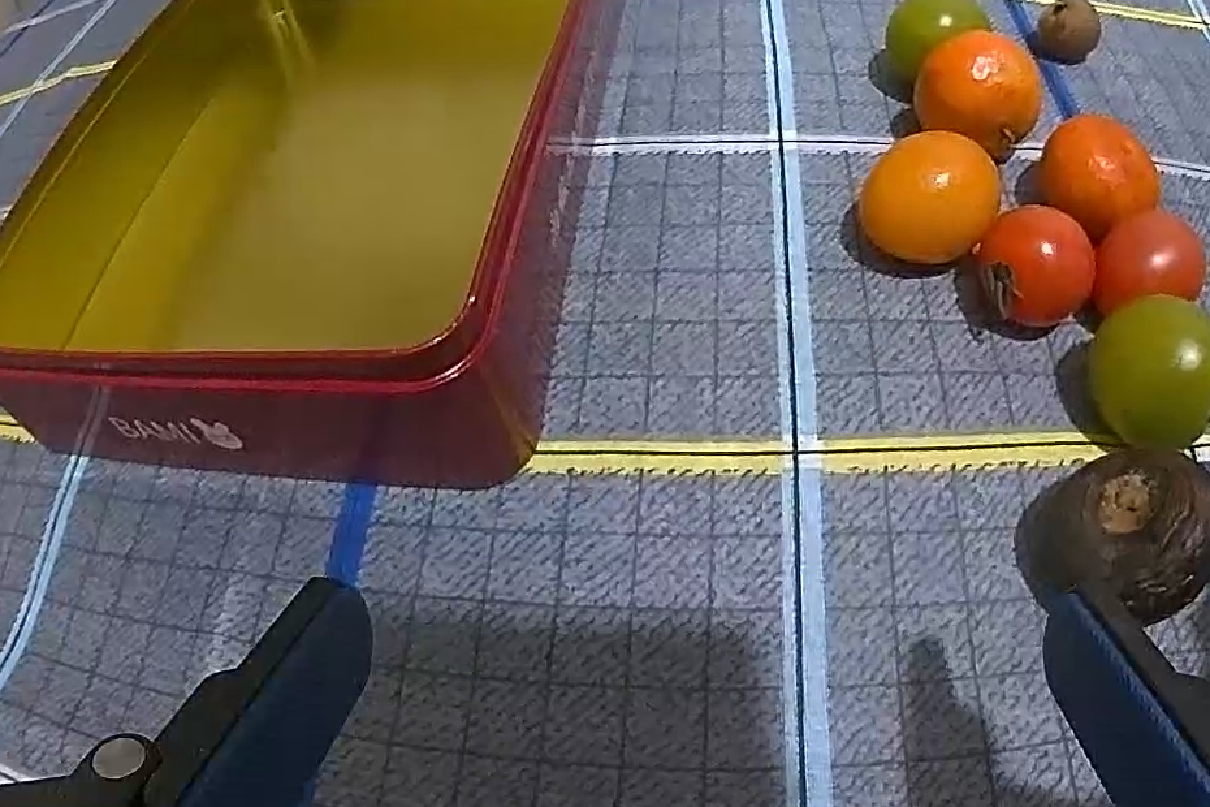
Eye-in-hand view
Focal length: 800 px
nearer item, the orange @ column 929, row 195 vs the dark brown fruit @ column 1139, row 525: the dark brown fruit
required jaw opening for the orange @ column 929, row 195: 0.033 metres
camera-to-green tomato @ column 1159, row 354 distance: 0.156 metres
the green tomato @ column 1159, row 354 to the orange @ column 929, row 195 dist: 0.069 metres
